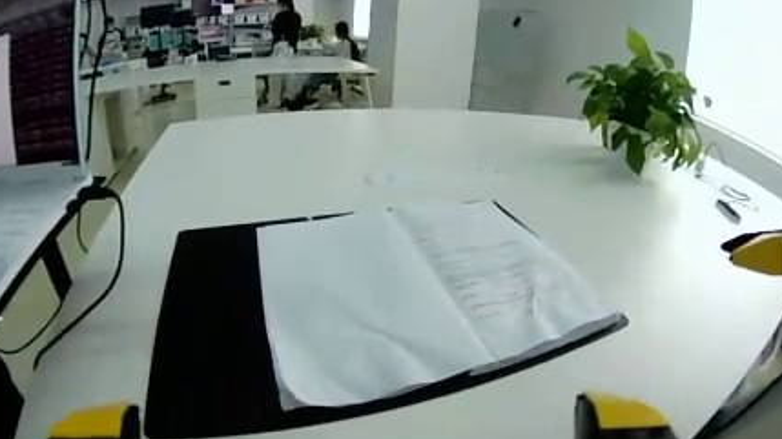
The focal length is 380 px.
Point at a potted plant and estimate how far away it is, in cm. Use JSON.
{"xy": [638, 102], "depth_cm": 73.2}
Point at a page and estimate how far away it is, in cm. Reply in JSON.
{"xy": [363, 326], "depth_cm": 34.9}
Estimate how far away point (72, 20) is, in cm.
24.4
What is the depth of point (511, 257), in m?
0.441
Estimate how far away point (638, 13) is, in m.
1.831
